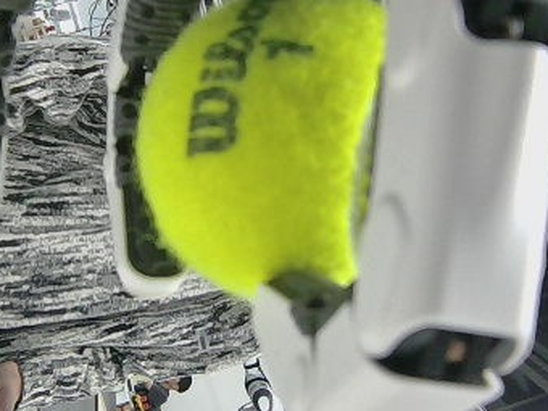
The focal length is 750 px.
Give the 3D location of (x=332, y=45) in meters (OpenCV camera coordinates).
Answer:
(0.008, -0.021, 0.099)

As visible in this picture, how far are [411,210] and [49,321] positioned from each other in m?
1.182

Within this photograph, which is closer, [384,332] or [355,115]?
[384,332]

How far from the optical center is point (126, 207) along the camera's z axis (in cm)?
18.6

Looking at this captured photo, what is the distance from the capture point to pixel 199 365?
1.309 meters

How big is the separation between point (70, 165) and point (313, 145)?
1.100 meters

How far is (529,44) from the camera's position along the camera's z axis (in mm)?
71

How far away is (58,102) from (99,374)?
1.544ft

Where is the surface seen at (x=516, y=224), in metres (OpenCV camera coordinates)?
(0.023, 0.002, 0.075)

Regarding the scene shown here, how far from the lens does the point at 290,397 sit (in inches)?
3.91

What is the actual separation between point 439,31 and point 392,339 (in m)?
0.031

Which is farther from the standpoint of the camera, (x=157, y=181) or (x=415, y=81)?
(x=157, y=181)

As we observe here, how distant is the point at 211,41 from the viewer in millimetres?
104

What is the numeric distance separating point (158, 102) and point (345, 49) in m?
0.028

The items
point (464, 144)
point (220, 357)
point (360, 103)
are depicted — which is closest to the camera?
point (464, 144)

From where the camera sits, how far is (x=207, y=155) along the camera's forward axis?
102 millimetres

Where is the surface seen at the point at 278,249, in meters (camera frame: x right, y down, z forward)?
(0.000, 0.006, 0.103)

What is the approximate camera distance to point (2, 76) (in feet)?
0.593

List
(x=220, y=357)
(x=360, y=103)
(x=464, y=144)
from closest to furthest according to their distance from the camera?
(x=464, y=144)
(x=360, y=103)
(x=220, y=357)

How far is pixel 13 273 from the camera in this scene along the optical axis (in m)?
1.139

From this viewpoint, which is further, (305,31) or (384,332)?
(305,31)

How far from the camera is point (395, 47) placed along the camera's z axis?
0.077 metres
